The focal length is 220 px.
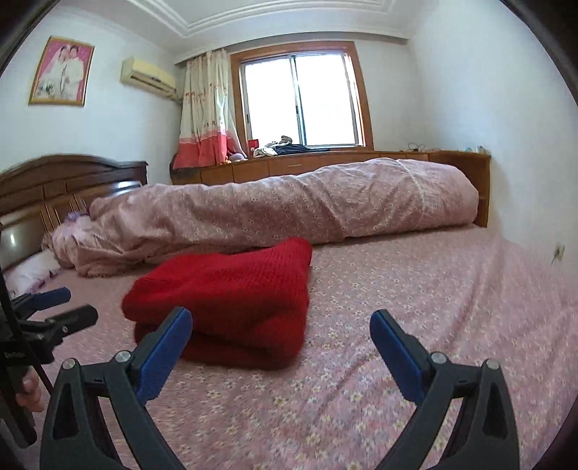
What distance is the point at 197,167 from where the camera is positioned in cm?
225.9

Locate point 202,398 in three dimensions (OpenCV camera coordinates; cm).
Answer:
(-7.5, 14.8, 17.0)

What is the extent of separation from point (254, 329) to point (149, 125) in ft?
8.258

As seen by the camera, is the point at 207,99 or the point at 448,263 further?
the point at 207,99

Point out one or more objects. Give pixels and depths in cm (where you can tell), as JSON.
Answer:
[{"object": "pillow", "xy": [32, 271]}, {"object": "red knitted sweater", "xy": [231, 289], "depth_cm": 21.8}, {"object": "long rolled pink quilt", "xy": [289, 202], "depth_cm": 47.3}, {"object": "dark wooden headboard", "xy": [54, 188]}]

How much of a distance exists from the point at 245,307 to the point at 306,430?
0.419ft

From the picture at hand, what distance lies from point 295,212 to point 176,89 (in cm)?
281.6

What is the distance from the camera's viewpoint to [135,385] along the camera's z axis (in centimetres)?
5.6

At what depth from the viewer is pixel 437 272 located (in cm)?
31.6

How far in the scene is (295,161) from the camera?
2085mm

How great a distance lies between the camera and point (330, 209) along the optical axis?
47.2 centimetres

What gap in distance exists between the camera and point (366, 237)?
1.680 ft

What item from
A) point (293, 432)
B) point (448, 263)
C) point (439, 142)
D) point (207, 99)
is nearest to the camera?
point (293, 432)

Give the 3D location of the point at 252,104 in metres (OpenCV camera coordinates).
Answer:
(-0.343, -1.831, 2.404)

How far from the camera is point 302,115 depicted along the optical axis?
234.7cm

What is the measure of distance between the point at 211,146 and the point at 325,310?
241.5 centimetres

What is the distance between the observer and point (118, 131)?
1.397 metres
